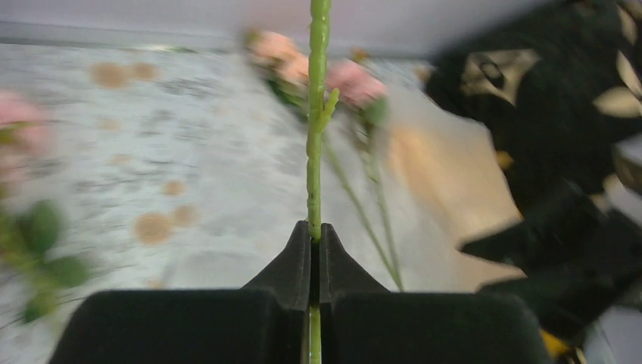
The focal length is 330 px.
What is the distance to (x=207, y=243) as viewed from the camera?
40.7cm

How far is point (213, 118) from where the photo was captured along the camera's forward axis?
461mm

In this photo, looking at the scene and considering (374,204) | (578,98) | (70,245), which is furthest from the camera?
(578,98)

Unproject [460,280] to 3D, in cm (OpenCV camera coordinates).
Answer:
(25.6, 17.7, 60.0)

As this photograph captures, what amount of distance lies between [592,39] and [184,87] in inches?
30.21

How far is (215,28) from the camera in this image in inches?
19.38

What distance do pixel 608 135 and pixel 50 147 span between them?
0.875 metres

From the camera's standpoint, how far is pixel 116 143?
0.389 metres

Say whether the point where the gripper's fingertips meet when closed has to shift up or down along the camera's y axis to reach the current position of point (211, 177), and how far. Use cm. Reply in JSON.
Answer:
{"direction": "up", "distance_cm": 3.0}

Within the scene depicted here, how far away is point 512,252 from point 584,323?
84 millimetres

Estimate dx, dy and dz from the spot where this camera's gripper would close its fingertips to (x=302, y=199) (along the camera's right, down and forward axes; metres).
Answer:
(-0.028, 0.003, 0.345)

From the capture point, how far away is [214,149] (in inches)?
17.68

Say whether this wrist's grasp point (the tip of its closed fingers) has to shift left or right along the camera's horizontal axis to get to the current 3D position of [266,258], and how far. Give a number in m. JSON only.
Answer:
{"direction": "left", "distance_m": 0.073}

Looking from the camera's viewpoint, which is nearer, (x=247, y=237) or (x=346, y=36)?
(x=247, y=237)

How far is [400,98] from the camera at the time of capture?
2.241 ft

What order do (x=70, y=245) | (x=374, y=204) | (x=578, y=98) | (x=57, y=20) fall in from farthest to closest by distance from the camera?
(x=578, y=98) → (x=374, y=204) → (x=57, y=20) → (x=70, y=245)

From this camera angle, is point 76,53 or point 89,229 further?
point 76,53

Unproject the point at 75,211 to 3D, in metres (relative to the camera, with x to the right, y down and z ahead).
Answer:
(-0.268, 0.028, 0.349)

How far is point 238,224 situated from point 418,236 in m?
0.331

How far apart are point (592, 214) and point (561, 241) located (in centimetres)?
3.7

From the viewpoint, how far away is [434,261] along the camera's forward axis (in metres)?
0.598

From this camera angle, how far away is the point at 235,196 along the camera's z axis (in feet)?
1.458

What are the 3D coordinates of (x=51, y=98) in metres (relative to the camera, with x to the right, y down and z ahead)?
(-0.311, -0.100, 0.369)

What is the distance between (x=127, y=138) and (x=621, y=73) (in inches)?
33.76

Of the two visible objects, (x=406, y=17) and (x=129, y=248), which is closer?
(x=129, y=248)

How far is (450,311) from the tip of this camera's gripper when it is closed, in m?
0.118

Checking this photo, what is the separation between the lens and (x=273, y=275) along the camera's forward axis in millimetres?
85
